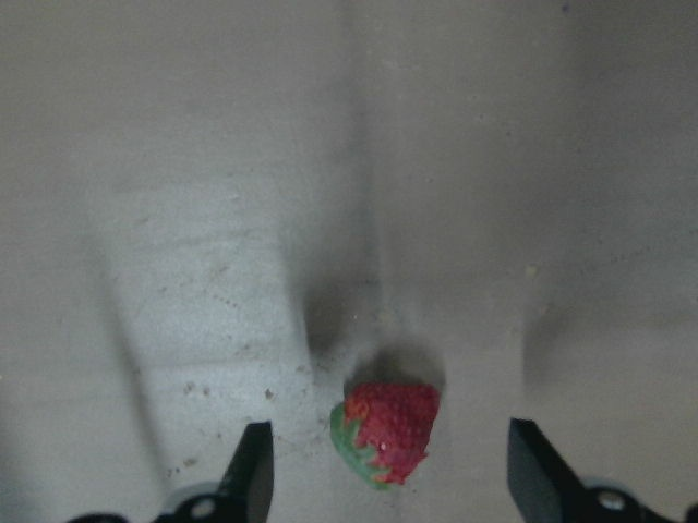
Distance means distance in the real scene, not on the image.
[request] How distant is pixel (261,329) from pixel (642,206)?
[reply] around 13 centimetres
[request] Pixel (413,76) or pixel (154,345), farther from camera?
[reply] pixel (154,345)
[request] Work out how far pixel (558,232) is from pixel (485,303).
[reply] around 3 centimetres
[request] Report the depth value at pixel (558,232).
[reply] around 16 centimetres
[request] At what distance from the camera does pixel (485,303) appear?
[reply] around 17 centimetres
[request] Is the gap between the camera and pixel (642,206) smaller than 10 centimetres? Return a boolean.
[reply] false
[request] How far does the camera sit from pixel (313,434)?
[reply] around 18 centimetres
